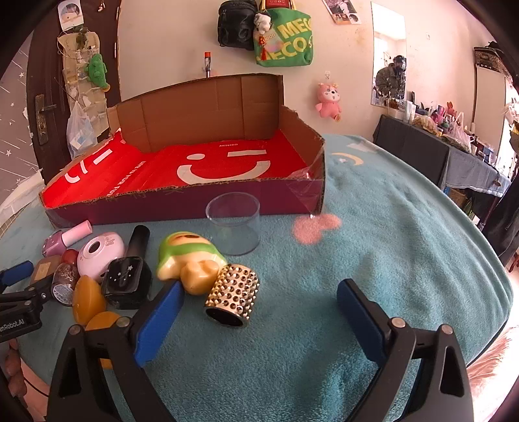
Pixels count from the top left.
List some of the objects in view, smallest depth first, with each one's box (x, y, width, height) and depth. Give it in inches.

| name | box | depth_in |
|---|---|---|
| gold studded cylinder | [204, 264, 56, 64] | 3.8 |
| black nail polish bottle | [102, 225, 50, 84] | 4.2 |
| yellow green toy figurine | [157, 231, 70, 64] | 4.3 |
| clear plastic cup | [206, 192, 54, 64] | 5.2 |
| red cardboard box | [40, 74, 285, 153] | 13.7 |
| pink plush toy | [315, 83, 27, 39] | 37.2 |

